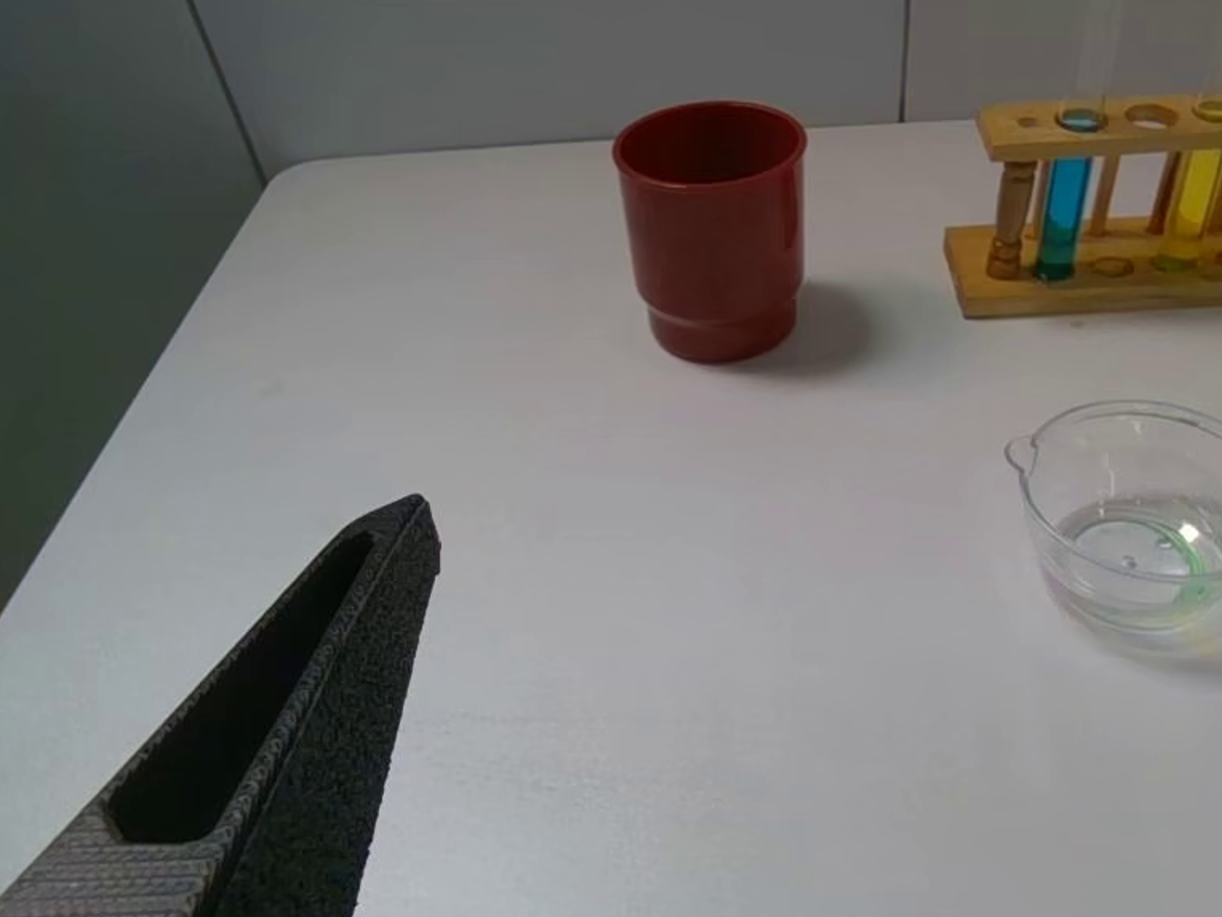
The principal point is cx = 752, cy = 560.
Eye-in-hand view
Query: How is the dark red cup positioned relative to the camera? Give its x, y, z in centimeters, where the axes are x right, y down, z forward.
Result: -2.0, -18.6, 47.1
